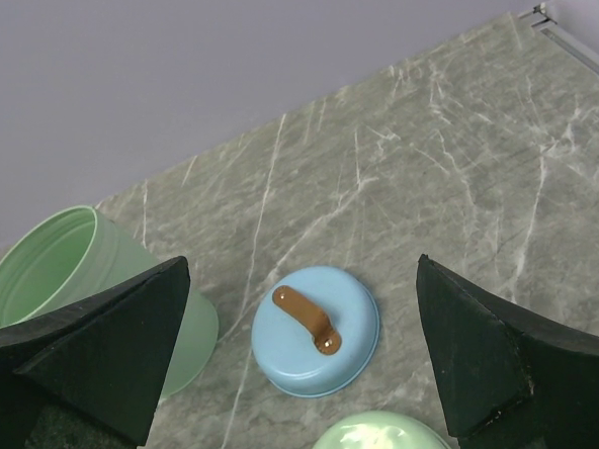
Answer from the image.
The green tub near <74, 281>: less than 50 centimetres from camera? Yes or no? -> Yes.
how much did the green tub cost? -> Can't tell the tub's price from a photo.
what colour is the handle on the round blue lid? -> Brown
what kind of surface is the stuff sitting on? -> Grey marble-look surface with pale veins
